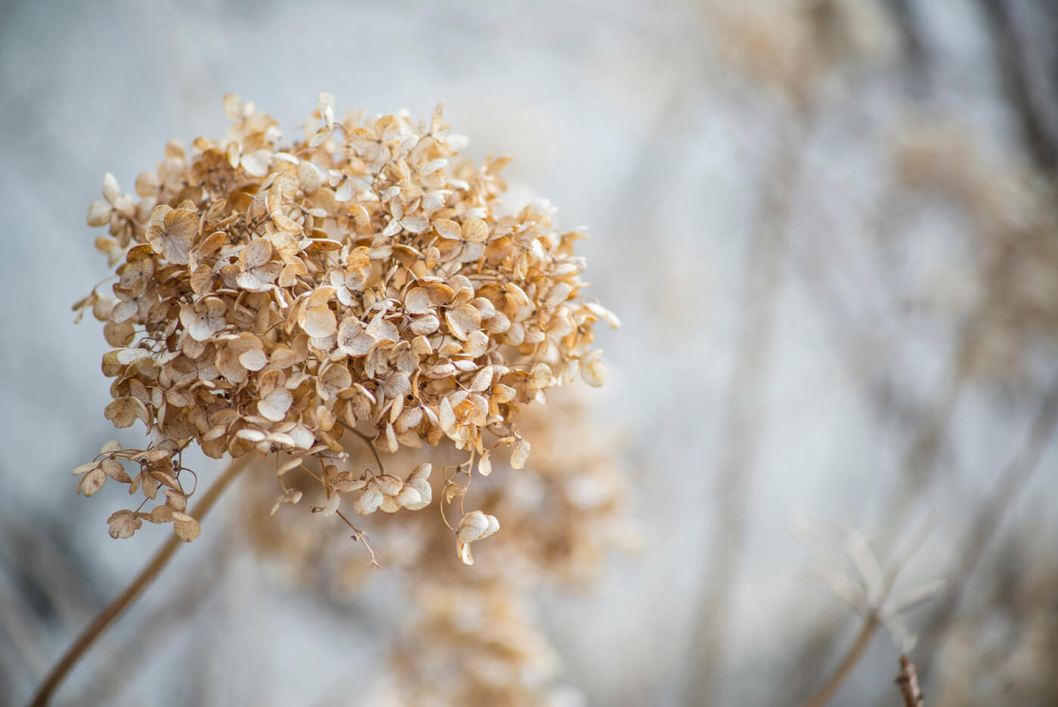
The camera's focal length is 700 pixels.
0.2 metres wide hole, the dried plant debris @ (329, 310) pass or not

Yes.

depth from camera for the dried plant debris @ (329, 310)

The dried plant debris @ (329, 310) appears at a camera distance of 0.199 metres.

